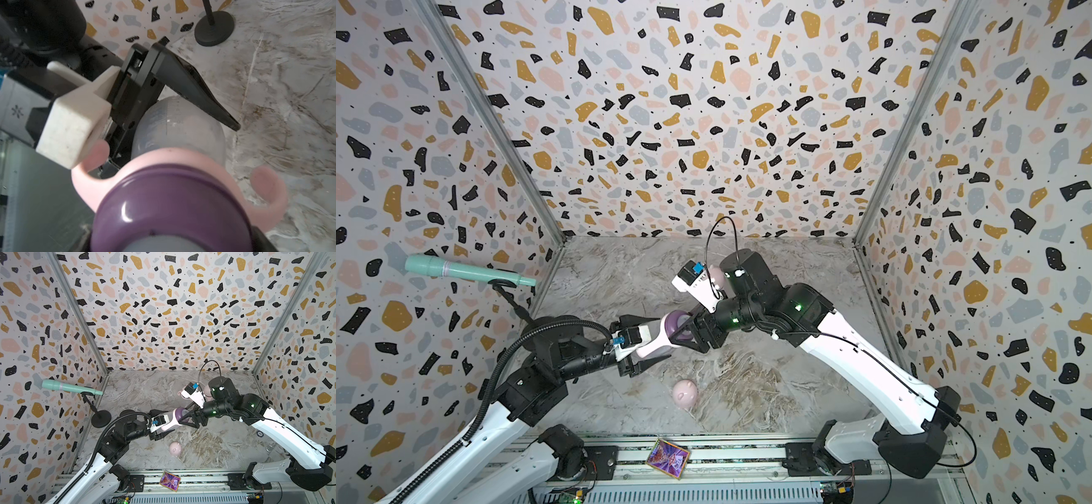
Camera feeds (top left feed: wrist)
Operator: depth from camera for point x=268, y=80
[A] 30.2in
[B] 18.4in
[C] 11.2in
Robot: B
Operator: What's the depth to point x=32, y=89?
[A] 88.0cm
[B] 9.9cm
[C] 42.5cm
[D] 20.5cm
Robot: B
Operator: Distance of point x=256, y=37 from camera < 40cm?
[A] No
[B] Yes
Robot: A
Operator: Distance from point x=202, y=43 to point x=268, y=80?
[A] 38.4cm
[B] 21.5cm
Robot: B
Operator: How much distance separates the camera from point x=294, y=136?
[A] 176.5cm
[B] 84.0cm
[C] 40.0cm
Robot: C
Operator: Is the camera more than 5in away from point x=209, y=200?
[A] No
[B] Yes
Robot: A
